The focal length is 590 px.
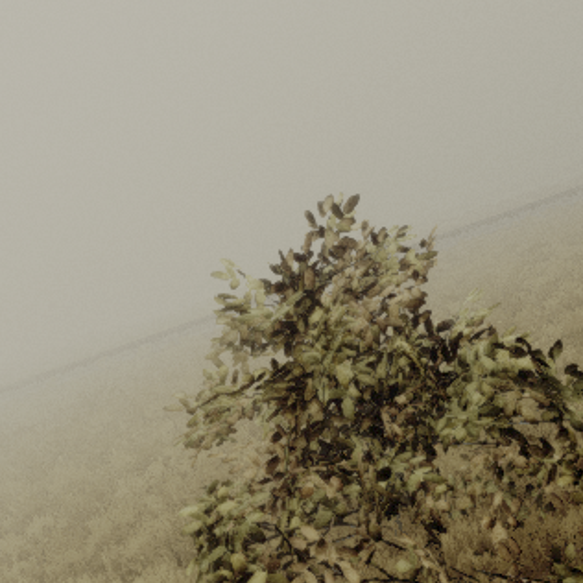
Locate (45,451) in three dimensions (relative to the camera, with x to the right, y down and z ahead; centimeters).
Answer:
(-517, 338, 1318)

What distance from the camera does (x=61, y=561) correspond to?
22.7 ft

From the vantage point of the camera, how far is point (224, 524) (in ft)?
11.2

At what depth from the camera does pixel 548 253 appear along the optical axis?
15962 millimetres

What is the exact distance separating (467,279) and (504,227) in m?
11.4

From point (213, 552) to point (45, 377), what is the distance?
90.3 feet

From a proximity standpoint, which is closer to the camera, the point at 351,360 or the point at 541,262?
the point at 351,360

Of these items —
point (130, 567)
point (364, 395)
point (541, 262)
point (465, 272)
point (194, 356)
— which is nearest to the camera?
point (364, 395)

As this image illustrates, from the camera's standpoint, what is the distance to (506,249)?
19332 mm

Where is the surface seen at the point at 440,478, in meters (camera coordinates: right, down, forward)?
(0.75, 0.94, 2.94)

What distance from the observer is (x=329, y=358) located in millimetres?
3055

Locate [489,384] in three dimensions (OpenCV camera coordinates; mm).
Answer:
(1112, 517, 3219)

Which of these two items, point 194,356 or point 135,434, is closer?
point 135,434

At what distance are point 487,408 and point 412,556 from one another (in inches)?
57.0

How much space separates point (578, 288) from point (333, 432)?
304 inches

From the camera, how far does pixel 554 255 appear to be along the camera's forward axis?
15288mm

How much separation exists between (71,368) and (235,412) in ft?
87.4

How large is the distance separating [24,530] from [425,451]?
7685 mm

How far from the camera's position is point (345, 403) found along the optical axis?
124 inches

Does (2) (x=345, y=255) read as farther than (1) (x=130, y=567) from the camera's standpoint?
No

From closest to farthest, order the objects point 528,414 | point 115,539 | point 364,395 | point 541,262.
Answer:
point 528,414 < point 364,395 < point 115,539 < point 541,262

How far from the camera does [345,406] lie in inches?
124
